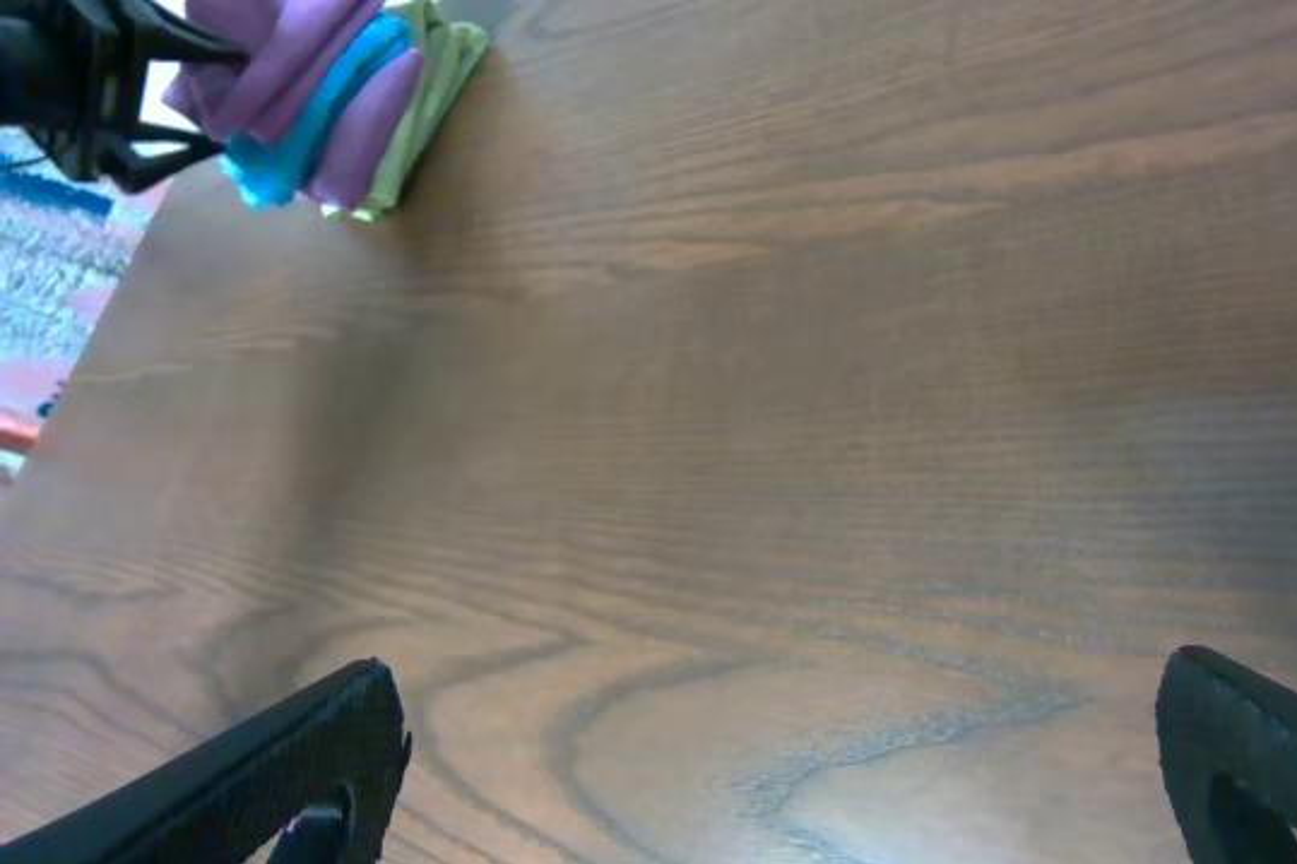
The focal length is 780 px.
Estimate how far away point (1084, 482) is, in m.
0.24
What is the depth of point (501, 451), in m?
0.40
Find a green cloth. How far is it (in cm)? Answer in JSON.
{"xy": [451, 39], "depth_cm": 58.1}
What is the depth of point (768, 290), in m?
0.35
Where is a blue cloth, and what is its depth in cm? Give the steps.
Position in the image: (270, 169)
Edges: (242, 184), (410, 44)
Size in pixels = √((410 − 242)² + (184 − 44)²) = 219 px
Actual size ≈ 15.4 cm
Distance from the camera = focal length × actual size ÷ size in pixels = 780 × 15.4 ÷ 219 = 54.8 cm
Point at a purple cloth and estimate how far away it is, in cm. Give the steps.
Position in the image: (371, 116)
Edges: (329, 203), (402, 54)
Size in pixels = √((402 − 329)² + (203 − 54)²) = 166 px
Actual size ≈ 11.6 cm
Distance from the camera = focal length × actual size ÷ size in pixels = 780 × 11.6 ÷ 166 = 54.5 cm
